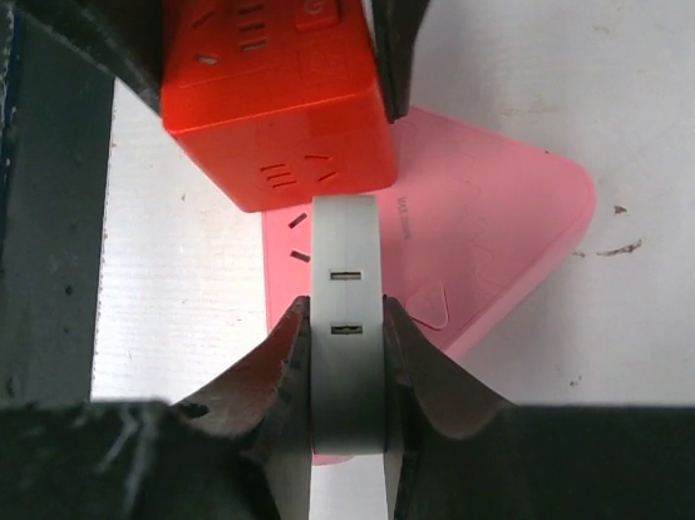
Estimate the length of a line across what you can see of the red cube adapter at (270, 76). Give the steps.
True span ≈ 5.8 cm
Opposite edges: (162, 99), (373, 56)
Apparent span = √((373 − 162)² + (99 − 56)²) = 215 px
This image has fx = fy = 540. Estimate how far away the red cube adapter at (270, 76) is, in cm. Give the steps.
Distance = focal length × true span / apparent span = 540 × 5.8 / 215 = 14.6 cm
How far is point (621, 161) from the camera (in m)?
0.220
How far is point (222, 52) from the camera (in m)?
0.147
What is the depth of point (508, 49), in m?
0.233
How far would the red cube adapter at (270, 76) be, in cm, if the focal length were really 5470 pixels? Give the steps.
Distance = focal length × true span / apparent span = 5470 × 5.8 / 215 = 147.6 cm
